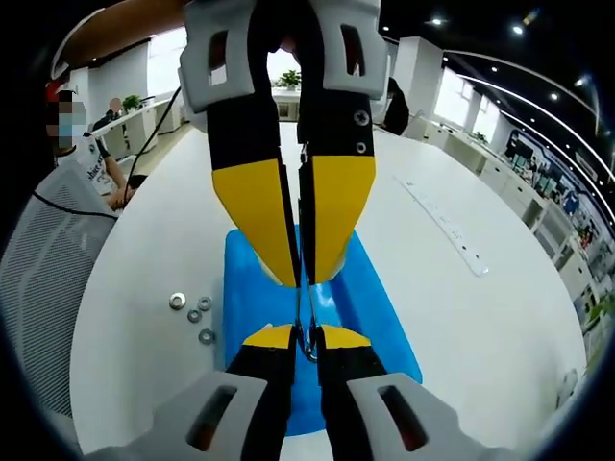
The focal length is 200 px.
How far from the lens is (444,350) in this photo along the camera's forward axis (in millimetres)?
155

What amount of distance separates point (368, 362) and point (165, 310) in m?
0.191

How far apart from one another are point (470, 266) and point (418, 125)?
12.456 feet

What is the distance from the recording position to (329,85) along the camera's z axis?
0.053 meters

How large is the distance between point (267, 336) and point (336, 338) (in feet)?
0.109

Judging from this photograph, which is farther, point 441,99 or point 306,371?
point 441,99

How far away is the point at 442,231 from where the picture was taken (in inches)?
11.95

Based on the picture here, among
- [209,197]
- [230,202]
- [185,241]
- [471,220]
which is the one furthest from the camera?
[471,220]

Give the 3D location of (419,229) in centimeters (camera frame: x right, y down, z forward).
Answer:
(18.2, -0.9, 30.1)

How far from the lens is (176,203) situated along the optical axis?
280 millimetres

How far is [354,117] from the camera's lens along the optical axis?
0.184 feet

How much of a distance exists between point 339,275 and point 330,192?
160 millimetres

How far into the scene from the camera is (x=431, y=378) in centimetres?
13.3

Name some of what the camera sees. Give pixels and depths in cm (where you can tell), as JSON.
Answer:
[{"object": "tweezers", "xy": [304, 303]}, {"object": "white power strip", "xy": [447, 226], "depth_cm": 31.7}]

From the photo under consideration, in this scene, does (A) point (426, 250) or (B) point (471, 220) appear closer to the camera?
(A) point (426, 250)

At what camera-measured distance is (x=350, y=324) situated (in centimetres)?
17.4

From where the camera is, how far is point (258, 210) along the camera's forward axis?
61 millimetres

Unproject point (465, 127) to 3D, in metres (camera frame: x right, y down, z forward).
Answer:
(3.912, -2.687, 3.404)
